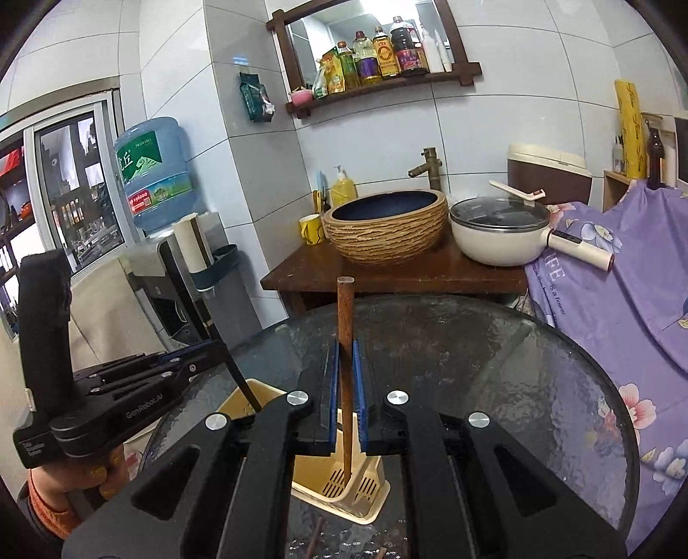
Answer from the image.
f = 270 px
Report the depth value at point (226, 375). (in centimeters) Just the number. 47.3
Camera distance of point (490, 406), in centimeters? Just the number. 29.4
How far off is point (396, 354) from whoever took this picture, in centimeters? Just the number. 44.2
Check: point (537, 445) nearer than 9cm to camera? no
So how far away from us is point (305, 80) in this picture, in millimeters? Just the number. 897
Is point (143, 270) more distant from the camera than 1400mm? no
